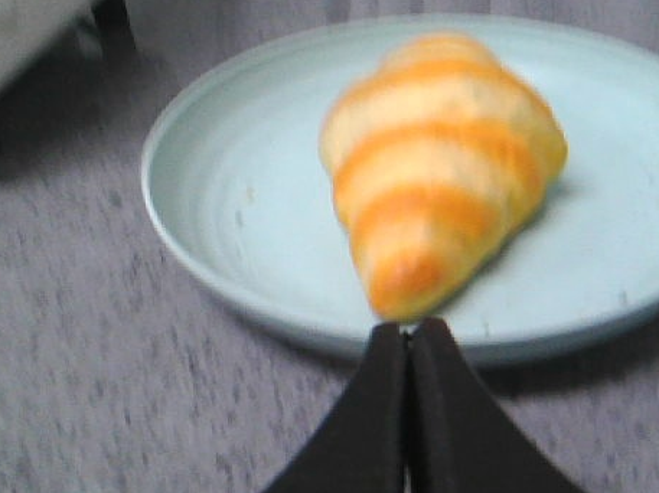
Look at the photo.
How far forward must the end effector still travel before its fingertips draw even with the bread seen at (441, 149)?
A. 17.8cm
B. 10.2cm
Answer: B. 10.2cm
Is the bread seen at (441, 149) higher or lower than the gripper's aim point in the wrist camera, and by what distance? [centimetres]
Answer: 0.7cm up
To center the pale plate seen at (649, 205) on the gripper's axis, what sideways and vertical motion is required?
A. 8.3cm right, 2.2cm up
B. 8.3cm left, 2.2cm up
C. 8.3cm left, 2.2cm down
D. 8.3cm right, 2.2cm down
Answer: D. 8.3cm right, 2.2cm down
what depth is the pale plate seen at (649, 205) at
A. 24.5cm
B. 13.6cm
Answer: A. 24.5cm
